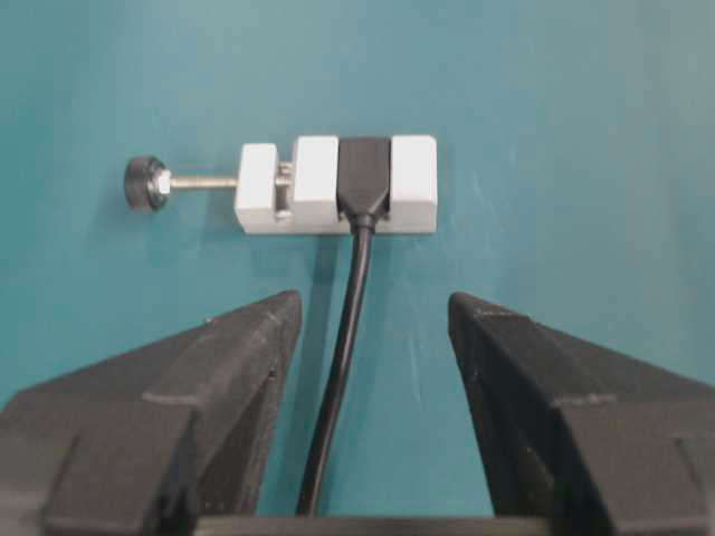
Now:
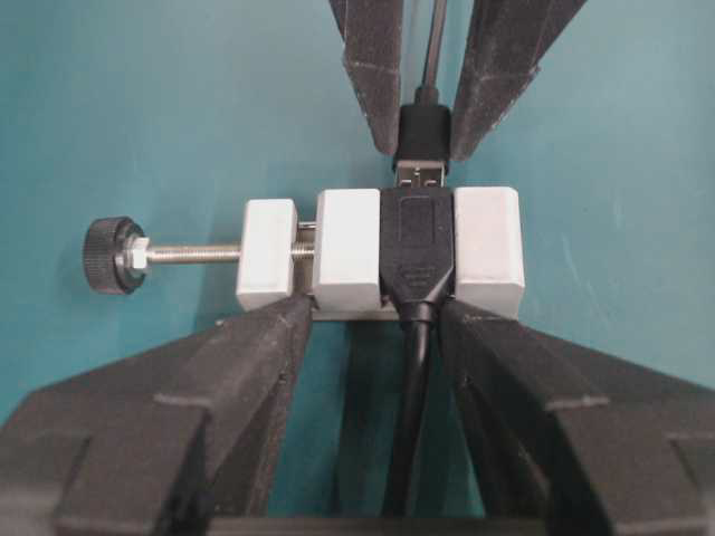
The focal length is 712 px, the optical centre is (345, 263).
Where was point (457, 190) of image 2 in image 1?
[393, 138]
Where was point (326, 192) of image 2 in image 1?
[300, 138]
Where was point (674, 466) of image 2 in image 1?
on the gripper
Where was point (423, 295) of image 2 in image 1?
[367, 208]
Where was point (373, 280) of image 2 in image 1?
[332, 199]
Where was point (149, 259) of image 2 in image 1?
[171, 187]
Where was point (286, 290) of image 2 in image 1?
[270, 207]
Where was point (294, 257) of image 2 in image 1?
[276, 185]
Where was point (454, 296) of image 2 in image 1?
[389, 211]
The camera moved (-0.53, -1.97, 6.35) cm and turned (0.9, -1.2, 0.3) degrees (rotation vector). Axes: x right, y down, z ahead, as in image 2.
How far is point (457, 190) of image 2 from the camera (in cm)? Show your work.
Same point in image 1: (393, 138)
Lens distortion: small
Without the rotation = (393, 138) rotated by (-0.9, 1.2, -0.3) degrees = (407, 149)
Parallax in x = 407 - 457 = -50 px
Pixels from centre = 407 - 345 = 62 px
Depth = (focal length * move right - pixels from centre * move ahead) / parallax = (712 * (-0.53) - 62 * 6.35) / (-50) = (-377.36 - 393.7) / (-50) = -771.06 / (-50) = 15.4 cm
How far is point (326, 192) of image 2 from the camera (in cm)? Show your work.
Same point in image 1: (300, 138)
Lens distortion: small
Without the rotation = (300, 138) rotated by (-0.9, 1.2, -0.3) degrees = (314, 150)
Parallax in y = 150 - 192 = -42 px
Pixels from centre = 150 - 263 = -113 px
Depth = (focal length * move down - pixels from centre * move ahead) / parallax = (712 * (-1.97) - (-113) * 6.35) / (-42) = (-1402.64 - (-717.55)) / (-42) = -685.09 / (-42) = 16.3 cm
